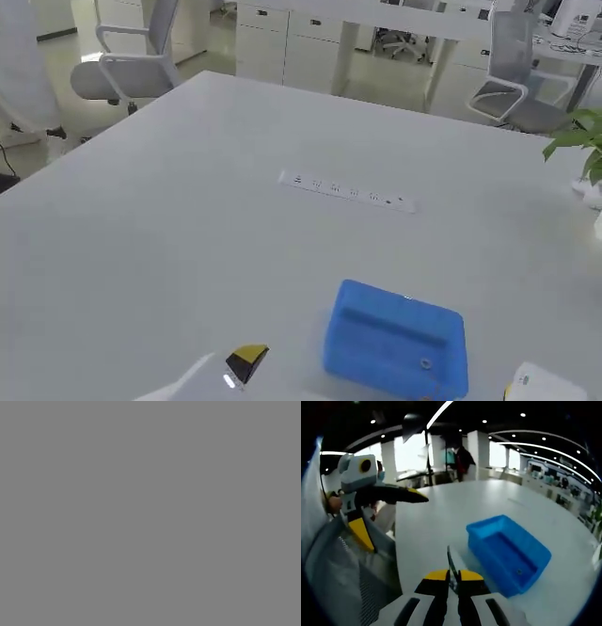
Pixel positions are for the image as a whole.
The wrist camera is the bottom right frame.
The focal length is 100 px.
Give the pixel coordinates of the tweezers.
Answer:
(450, 562)

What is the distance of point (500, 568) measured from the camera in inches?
5.13

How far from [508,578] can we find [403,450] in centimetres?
436.8

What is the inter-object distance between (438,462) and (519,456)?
485.9cm

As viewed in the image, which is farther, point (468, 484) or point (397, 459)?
point (397, 459)

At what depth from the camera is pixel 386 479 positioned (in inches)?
121.45

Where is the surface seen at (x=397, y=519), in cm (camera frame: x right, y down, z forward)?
(-20.8, -0.4, 33.5)

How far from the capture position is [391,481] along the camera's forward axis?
3.243m

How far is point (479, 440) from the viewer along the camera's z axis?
9.134 feet

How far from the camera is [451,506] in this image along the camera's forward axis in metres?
0.408

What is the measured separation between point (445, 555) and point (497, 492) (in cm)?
55.7

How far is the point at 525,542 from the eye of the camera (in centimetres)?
17.9

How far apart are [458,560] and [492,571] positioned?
7.6 centimetres

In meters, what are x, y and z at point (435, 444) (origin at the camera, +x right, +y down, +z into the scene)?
(-0.702, -3.125, 3.136)

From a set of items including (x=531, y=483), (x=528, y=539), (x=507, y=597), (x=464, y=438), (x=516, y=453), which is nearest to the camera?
(x=507, y=597)

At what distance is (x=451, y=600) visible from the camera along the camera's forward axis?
125mm

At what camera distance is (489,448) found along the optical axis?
3078mm

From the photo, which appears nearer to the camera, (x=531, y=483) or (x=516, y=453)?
(x=531, y=483)
